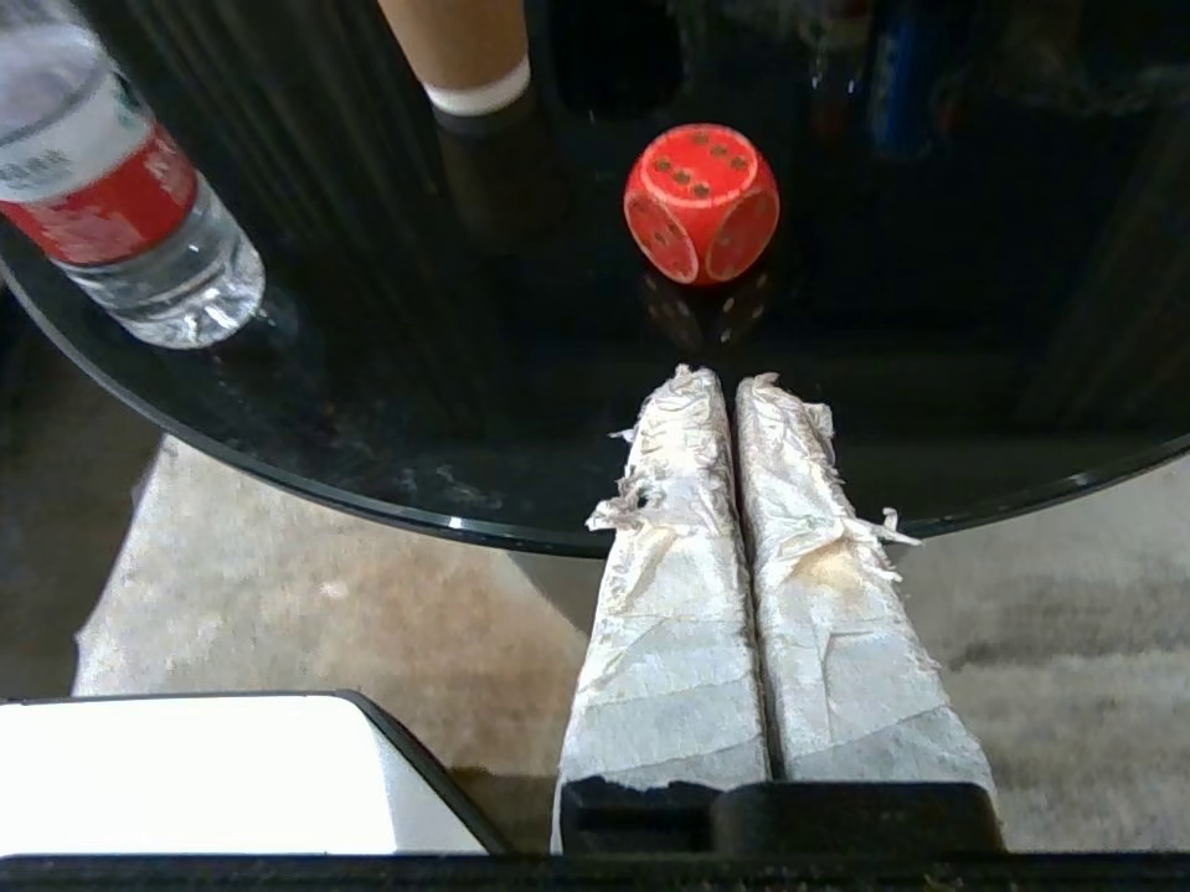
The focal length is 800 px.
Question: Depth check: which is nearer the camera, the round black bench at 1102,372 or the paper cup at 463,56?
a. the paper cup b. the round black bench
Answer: b

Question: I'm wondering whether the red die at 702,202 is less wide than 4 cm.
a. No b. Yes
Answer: a

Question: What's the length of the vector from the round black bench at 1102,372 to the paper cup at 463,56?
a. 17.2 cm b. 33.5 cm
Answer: b

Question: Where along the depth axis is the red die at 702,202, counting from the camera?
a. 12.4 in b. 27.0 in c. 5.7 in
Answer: a

